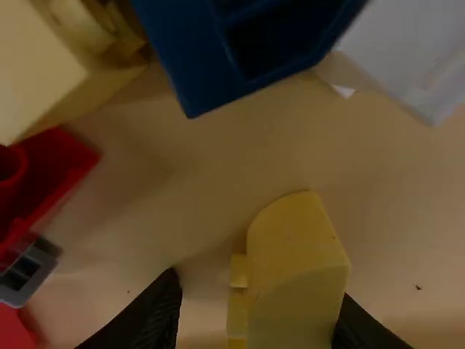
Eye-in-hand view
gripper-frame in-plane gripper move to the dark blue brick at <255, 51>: Right 2 mm / up 71 mm
